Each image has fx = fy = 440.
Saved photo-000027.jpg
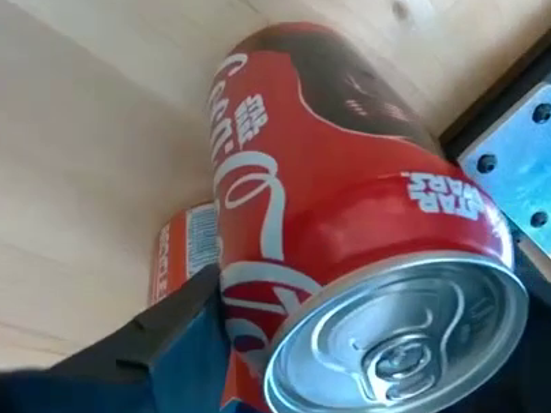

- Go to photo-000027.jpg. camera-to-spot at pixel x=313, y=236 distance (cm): 8
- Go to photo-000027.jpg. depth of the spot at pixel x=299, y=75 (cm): 12
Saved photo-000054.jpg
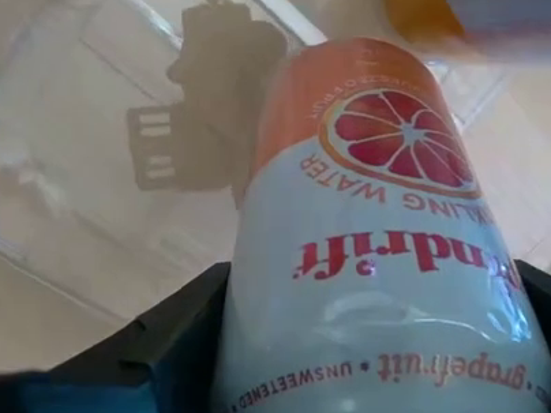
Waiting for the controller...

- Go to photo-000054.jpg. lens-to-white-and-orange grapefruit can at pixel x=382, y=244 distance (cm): 8
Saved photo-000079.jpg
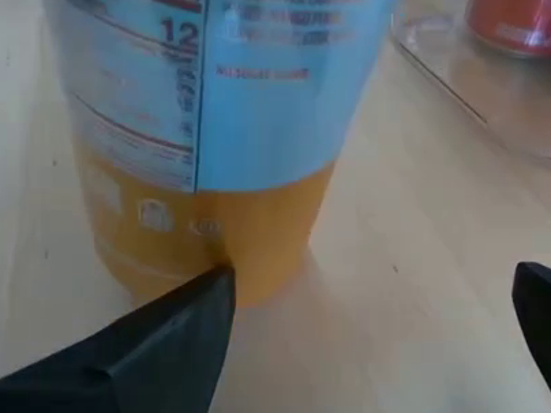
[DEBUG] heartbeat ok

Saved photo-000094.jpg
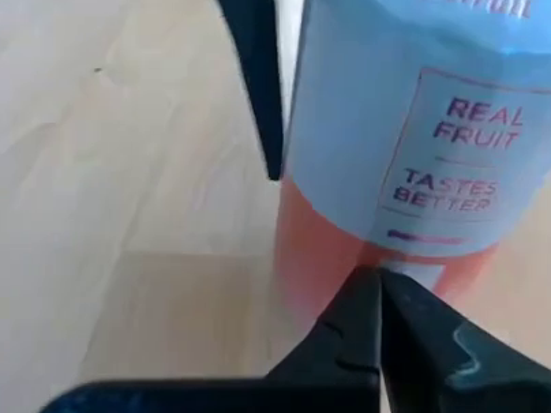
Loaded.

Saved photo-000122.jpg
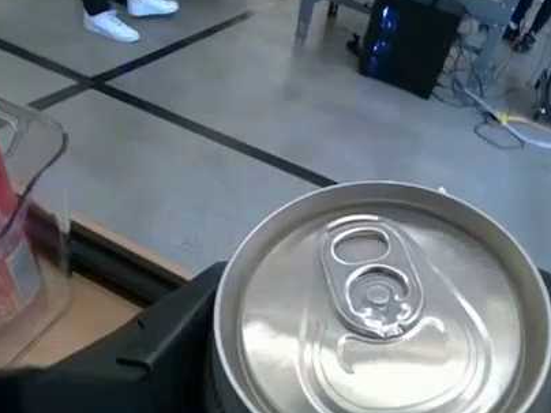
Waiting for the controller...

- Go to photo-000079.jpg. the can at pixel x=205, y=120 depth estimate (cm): 8
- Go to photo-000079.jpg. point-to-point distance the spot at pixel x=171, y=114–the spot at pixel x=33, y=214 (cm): 11
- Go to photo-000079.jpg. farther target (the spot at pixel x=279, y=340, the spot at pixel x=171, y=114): spot at pixel x=279, y=340
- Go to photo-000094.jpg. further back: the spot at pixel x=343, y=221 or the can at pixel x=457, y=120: spot at pixel x=343, y=221
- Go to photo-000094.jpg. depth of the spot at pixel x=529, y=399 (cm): 4
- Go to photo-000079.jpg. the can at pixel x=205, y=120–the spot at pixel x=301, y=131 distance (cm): 2
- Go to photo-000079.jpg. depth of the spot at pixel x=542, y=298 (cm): 9
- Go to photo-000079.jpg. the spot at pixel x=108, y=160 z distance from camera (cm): 10
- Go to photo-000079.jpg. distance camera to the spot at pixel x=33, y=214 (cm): 17
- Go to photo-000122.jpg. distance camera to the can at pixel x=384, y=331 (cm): 8
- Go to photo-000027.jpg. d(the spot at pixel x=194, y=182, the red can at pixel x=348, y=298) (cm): 13
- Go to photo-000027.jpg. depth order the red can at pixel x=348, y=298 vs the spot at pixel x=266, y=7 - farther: spot at pixel x=266, y=7
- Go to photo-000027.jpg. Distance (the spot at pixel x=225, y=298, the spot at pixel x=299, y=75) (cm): 6
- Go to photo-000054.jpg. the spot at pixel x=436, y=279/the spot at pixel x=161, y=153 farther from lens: spot at pixel x=161, y=153
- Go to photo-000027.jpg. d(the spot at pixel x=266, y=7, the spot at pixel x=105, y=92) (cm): 7
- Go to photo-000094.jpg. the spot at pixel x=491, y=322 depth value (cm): 16
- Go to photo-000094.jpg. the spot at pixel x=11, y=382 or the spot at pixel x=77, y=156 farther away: spot at pixel x=77, y=156
